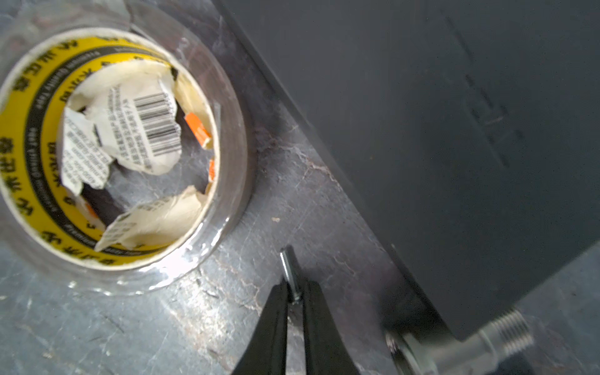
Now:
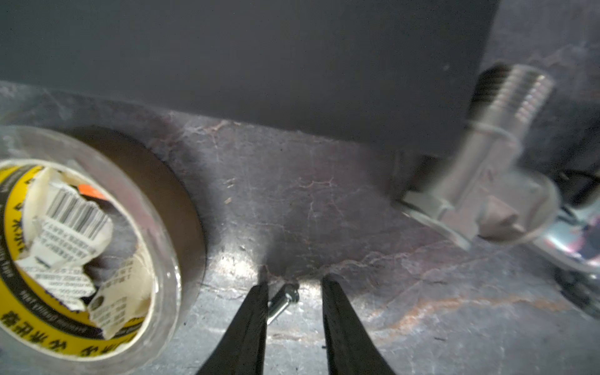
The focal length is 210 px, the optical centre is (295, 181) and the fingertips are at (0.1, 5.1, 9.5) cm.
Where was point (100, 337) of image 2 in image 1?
[68, 231]
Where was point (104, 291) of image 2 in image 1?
[133, 210]
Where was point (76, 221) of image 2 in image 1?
[153, 128]
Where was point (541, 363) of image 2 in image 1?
out of view
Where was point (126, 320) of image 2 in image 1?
[115, 242]
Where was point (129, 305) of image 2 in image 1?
[129, 231]
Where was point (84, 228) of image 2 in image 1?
[155, 141]
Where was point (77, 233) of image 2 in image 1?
[146, 139]
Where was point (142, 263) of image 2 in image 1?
[171, 206]
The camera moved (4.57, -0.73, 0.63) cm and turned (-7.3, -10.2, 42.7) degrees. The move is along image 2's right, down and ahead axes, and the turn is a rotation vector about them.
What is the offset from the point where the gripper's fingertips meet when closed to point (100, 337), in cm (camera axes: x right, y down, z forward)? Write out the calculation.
In image 1: (68, 231)
Lens distortion: small
With the camera's turn undone = (68, 231) rotated by (7.3, 10.2, -42.7) degrees = (208, 304)
Parallax in x = 208 − 100 = 108 px
Pixels from centre = 208 − 295 = -87 px
Depth = (focal length × move right − pixels from centre × move ahead) ÷ parallax = (210 × 4.57 − (-87) × 0.63) ÷ 108 = (959.7 − (-54.81)) ÷ 108 = 1014.51 ÷ 108 = 9.4 cm
Right of the camera ≈ -8.7 cm
Down from the camera ≈ 6.5 cm
Offset = (right, down, depth) − fingertips = (-8.7, 6.5, 9.4) − (0.1, 5.1, 9.5) = (-8.8, 1.4, -0.1) cm
Between the fingers? no
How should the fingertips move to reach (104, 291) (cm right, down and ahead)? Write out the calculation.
In image 1: (133, 210)
Lens distortion: small
With the camera's turn undone = (133, 210) rotated by (7.3, 10.2, -42.7) degrees = (231, 261)
Parallax in x = 231 − 104 = 127 px
Pixels from centre = 231 − 295 = -64 px
Depth = (focal length × move right − pixels from centre × move ahead) ÷ parallax = (210 × 4.57 − (-64) × 0.63) ÷ 127 = (959.7 − (-40.32)) ÷ 127 = 1000.02 ÷ 127 = 7.9 cm
Right of the camera ≈ -7.2 cm
Down from the camera ≈ 3.9 cm
Offset = (right, down, depth) − fingertips = (-7.2, 3.9, 7.9) − (0.1, 5.1, 9.5) = (-7.3, -1.2, -1.6) cm
Between the fingers? no
